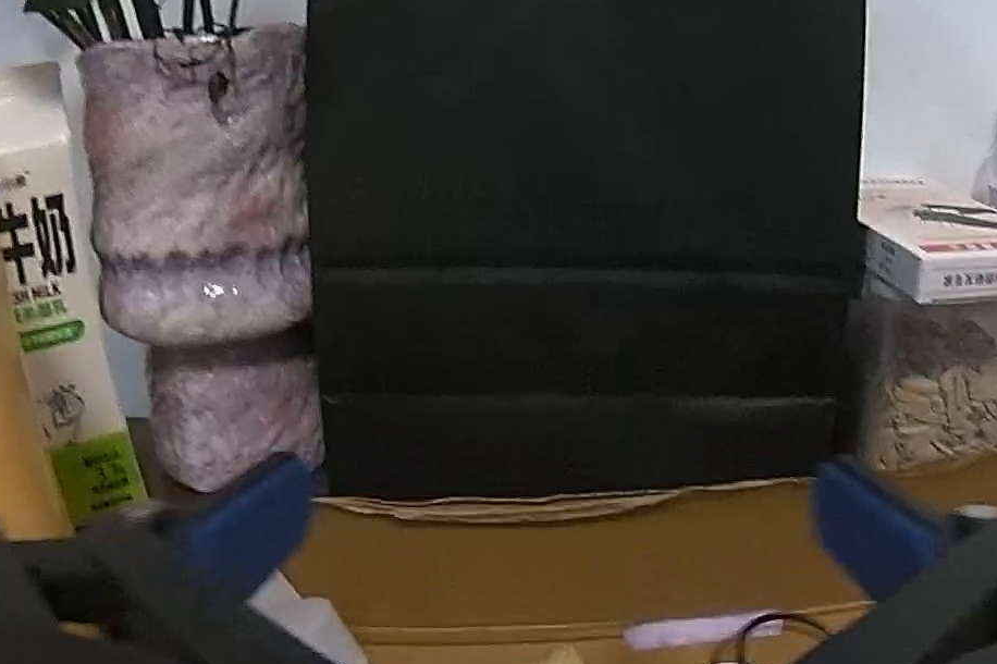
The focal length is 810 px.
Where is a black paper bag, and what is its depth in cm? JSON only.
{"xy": [587, 159], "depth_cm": 35.5}
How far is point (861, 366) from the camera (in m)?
0.38
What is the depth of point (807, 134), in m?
0.34
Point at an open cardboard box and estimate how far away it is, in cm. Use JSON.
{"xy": [564, 585], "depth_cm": 26.4}
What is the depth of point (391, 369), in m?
0.38
